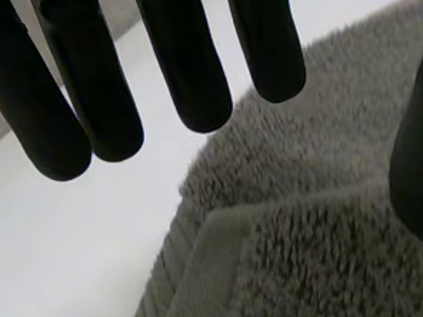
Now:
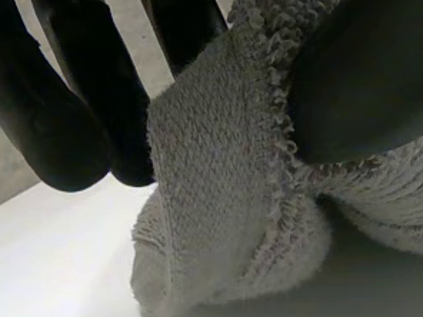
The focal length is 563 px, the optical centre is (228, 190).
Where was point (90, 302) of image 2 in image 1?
out of view
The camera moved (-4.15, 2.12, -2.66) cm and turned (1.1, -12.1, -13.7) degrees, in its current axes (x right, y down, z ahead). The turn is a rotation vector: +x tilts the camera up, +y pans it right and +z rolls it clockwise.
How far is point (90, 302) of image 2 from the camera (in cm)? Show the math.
In image 1: out of view, so can't triangulate
Depth ~ 32.7 cm
